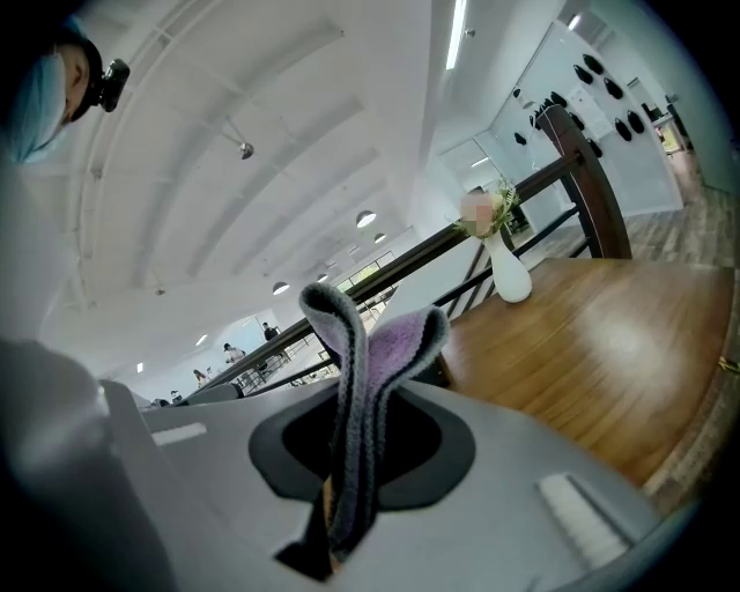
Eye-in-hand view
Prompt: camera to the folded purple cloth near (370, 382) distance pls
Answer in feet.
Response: 0.3 feet.

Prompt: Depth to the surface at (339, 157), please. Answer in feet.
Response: 12.0 feet.

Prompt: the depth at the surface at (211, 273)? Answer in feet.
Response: 15.0 feet.

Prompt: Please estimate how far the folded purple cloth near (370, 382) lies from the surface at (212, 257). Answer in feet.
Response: 20.1 feet.

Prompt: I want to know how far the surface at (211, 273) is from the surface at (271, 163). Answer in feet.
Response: 13.2 feet.

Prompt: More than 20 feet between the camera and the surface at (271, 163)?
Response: No.

